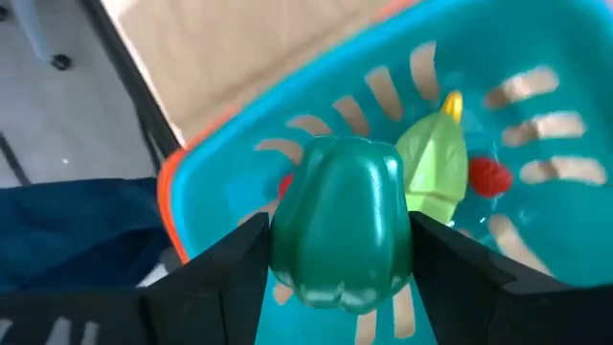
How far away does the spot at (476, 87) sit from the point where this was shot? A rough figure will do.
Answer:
8 inches.
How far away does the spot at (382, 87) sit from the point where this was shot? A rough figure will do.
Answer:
8 inches.
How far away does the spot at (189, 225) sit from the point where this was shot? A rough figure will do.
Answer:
7 inches.
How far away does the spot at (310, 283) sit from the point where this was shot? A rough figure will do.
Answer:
4 inches.
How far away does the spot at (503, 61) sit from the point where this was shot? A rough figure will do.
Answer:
7 inches.
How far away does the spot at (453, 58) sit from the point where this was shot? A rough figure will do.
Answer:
7 inches.
